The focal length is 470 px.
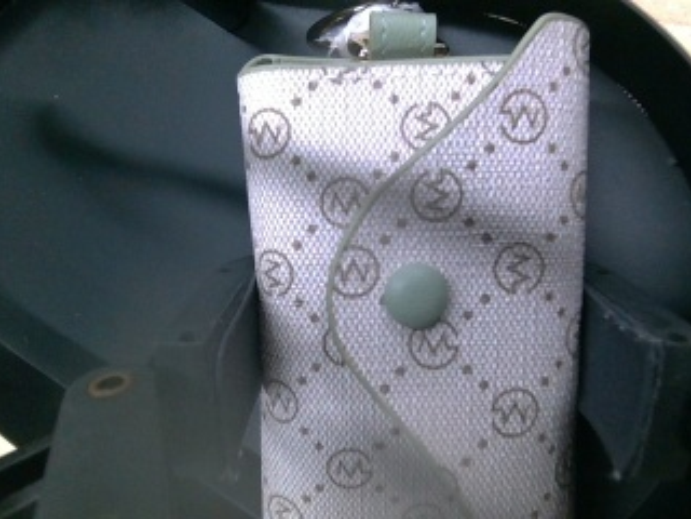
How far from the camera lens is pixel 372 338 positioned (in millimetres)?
77

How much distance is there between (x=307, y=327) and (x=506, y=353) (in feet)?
0.108

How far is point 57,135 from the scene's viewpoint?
7.18 inches

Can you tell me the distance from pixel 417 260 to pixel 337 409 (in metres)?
0.029

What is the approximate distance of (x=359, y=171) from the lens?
2.90 inches

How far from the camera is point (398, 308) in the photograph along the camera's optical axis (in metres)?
0.074

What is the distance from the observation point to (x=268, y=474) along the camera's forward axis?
0.286ft

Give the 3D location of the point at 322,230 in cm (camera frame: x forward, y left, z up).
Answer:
(7.6, 0.4, 0.5)

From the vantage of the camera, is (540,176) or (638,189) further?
(638,189)

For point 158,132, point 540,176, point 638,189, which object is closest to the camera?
point 540,176

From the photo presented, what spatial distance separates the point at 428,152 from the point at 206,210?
9.5 cm

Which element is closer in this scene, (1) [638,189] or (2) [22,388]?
(1) [638,189]

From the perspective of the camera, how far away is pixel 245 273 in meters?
0.088

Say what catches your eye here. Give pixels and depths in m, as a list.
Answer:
- grey patterned key pouch (417, 293): 0.073 m
- black oval tray (50, 195): 0.184 m

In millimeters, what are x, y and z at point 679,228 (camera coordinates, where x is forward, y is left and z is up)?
(93, -69, 6)

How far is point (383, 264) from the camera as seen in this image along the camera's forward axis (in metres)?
0.075

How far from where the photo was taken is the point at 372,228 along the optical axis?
0.244 feet
